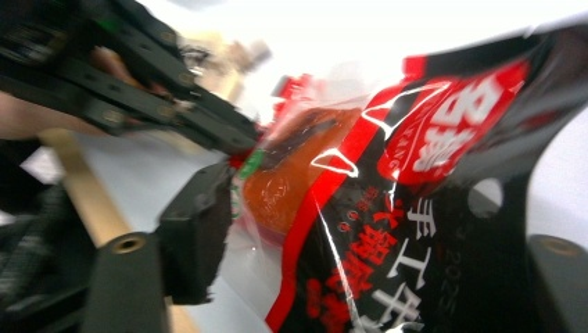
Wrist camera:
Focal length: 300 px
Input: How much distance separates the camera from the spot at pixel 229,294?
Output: 14.7 centimeters
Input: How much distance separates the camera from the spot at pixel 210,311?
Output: 14.7 centimeters
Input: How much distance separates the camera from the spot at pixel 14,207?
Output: 43.1 centimeters
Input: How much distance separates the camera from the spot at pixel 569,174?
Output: 11.9 centimeters
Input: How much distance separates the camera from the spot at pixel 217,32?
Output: 23.6 centimeters
